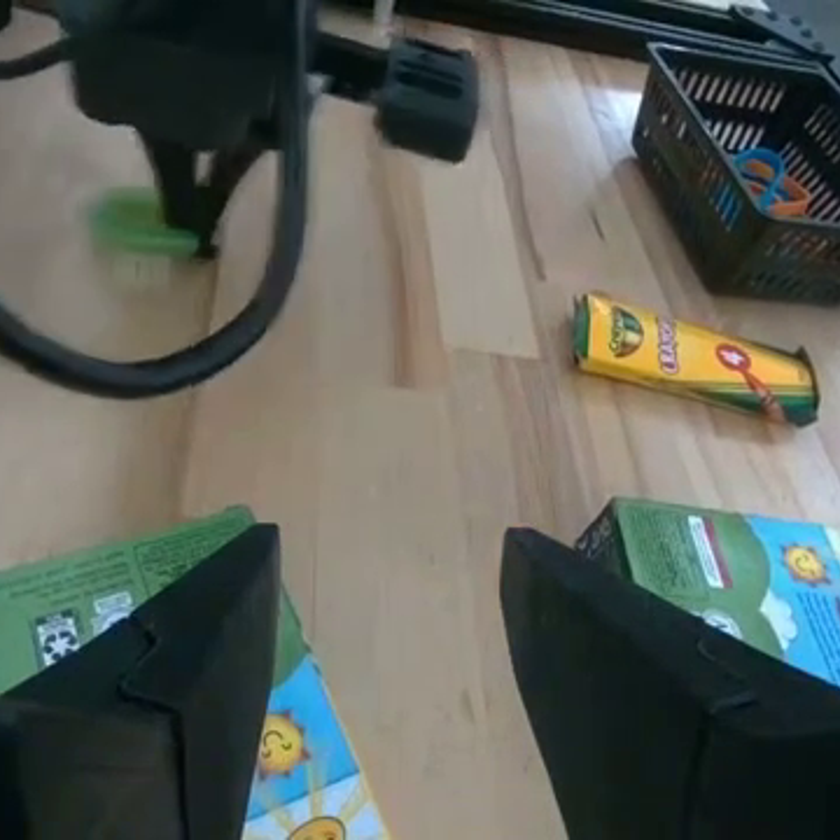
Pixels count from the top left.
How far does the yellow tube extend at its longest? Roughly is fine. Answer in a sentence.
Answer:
The longest visible dimension of the yellow tube is 4 inches.
